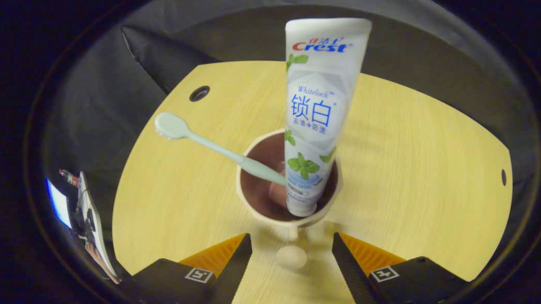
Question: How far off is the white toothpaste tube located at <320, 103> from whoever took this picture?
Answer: 79mm

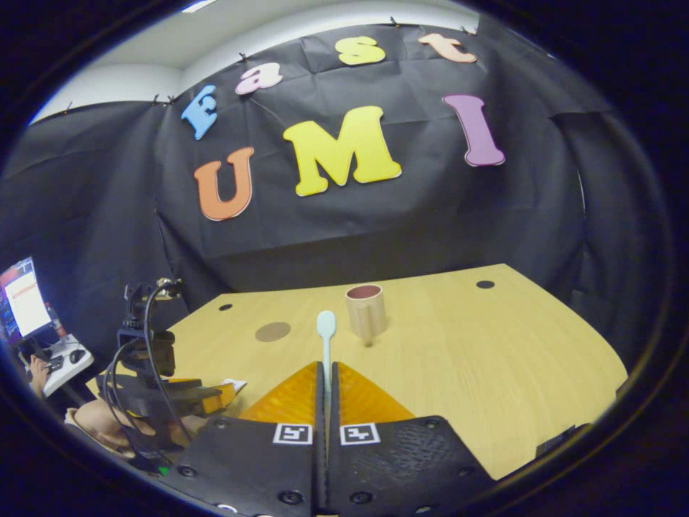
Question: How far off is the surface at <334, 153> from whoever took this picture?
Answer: 683mm

